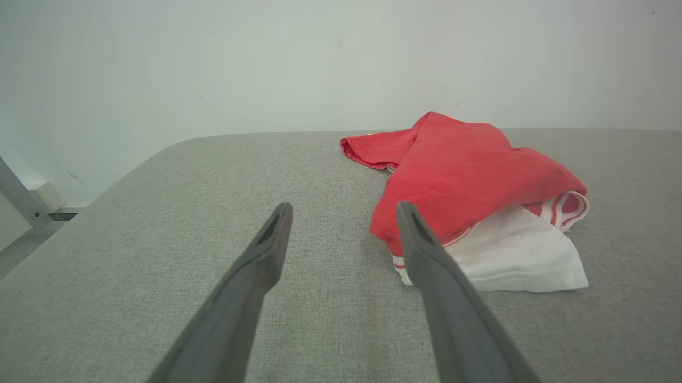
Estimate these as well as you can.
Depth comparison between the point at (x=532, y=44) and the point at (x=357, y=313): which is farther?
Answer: The point at (x=532, y=44).
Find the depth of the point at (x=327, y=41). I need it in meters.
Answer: 0.529 m.
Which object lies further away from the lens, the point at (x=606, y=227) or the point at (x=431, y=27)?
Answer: The point at (x=431, y=27).
